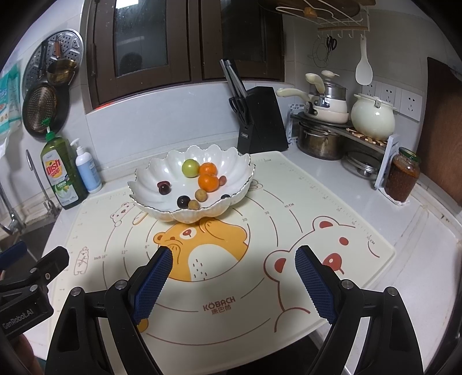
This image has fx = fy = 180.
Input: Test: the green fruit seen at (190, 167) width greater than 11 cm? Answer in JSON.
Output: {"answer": false}
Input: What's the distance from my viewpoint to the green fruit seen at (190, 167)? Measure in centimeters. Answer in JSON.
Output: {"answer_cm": 44.5}
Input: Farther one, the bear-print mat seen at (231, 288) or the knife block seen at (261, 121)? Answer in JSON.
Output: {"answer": "knife block"}
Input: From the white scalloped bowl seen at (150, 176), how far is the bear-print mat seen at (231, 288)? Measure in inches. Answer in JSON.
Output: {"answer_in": 13.5}
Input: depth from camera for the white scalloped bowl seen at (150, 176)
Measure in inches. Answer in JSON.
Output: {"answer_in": 16.7}
